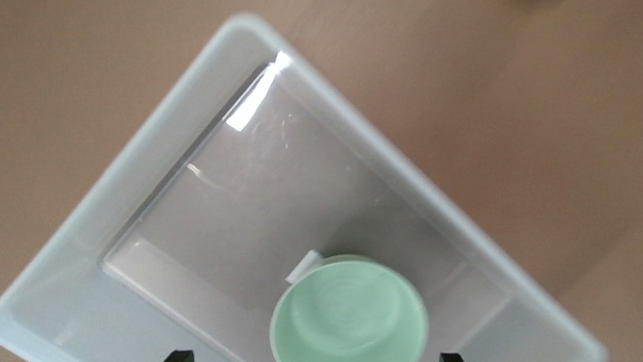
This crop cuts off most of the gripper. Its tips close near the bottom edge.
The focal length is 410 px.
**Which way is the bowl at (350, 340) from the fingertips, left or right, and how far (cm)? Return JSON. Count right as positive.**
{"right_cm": 1.5}

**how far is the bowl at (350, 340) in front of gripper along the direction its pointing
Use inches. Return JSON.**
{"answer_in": 7.8}

